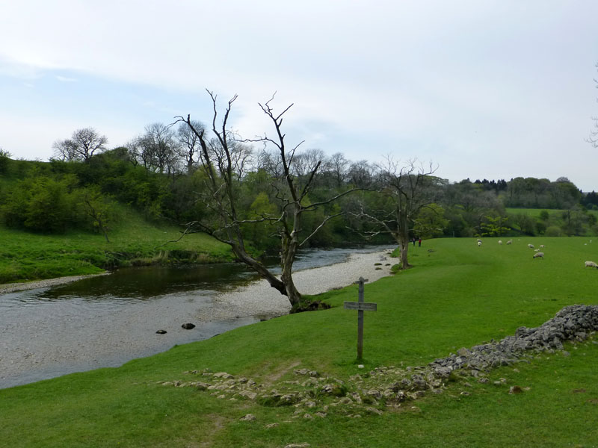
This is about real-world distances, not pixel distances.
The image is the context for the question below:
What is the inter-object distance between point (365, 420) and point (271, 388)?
10.5 feet

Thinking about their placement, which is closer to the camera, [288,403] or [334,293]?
[288,403]

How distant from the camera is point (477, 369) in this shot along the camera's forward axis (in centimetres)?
1098

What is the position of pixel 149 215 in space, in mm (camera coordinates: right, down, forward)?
(-27655, -1586, 74188)

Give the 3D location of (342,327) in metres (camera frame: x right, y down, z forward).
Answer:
(1.94, 4.59, 17.83)

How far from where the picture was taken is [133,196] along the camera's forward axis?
253ft

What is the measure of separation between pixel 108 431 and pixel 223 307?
66.9ft

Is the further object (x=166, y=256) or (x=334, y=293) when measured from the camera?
(x=166, y=256)

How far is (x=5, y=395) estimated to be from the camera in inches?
487

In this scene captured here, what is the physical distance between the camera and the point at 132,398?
1037 cm

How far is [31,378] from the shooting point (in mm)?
15531

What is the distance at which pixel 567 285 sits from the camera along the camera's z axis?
25.2 m

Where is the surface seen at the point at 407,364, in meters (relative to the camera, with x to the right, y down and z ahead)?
(3.30, 4.31, 12.30)

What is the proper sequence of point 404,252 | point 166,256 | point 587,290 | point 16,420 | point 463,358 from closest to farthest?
1. point 16,420
2. point 463,358
3. point 587,290
4. point 404,252
5. point 166,256

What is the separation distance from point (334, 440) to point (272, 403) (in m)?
2.36

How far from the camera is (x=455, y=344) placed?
14297mm

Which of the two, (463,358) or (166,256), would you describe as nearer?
(463,358)

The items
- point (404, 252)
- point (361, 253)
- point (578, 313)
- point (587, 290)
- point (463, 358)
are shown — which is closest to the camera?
point (463, 358)

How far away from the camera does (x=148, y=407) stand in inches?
374

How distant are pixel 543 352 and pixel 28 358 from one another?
20.3 m

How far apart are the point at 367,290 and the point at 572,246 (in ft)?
146

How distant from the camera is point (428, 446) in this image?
737 centimetres

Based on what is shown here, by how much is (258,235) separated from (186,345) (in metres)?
52.8
